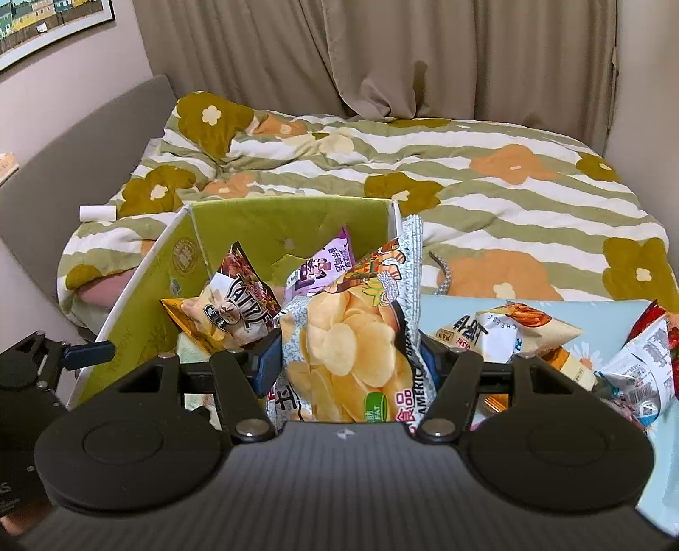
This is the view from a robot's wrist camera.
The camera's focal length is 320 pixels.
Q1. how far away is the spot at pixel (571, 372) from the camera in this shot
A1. 221 millimeters.

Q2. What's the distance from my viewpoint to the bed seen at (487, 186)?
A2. 785 millimeters.

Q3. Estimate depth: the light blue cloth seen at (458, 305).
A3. 358 millimeters.

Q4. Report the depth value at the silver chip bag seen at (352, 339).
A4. 110 millimeters.

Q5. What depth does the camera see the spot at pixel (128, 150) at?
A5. 1037 millimeters.

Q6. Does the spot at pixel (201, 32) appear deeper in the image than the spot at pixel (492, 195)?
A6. Yep.

